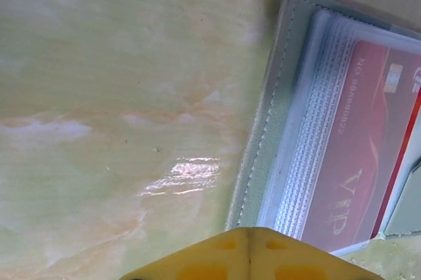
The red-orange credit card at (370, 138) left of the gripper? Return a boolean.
false
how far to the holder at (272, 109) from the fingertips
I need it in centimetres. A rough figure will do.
4
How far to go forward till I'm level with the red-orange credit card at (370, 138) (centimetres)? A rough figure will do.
5
